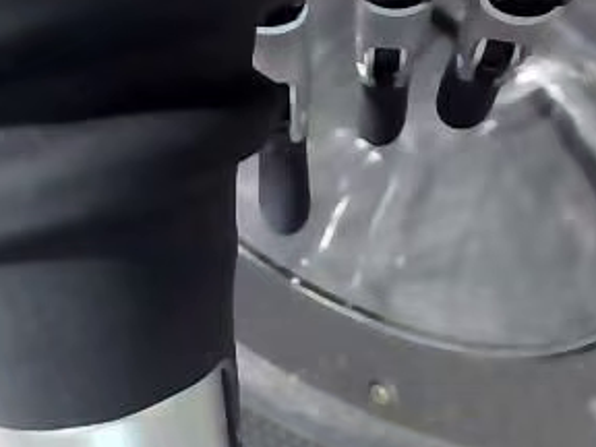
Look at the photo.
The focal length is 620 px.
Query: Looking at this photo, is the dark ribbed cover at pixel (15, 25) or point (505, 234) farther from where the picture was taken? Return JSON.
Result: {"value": "point (505, 234)"}
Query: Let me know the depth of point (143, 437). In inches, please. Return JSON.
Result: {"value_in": 2}
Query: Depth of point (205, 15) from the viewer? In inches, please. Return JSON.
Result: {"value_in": 2}
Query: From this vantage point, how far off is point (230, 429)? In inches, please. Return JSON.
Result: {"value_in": 3}
